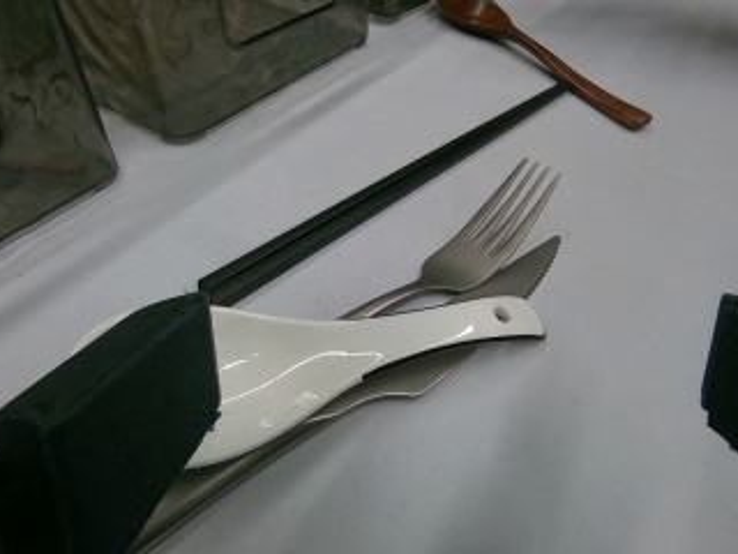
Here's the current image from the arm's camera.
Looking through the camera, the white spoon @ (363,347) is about 14 centimetres away.
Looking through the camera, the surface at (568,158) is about 24 centimetres away.
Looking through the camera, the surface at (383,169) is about 22 centimetres away.
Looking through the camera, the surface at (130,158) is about 22 centimetres away.
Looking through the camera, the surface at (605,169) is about 23 centimetres away.
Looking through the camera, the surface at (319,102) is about 26 centimetres away.
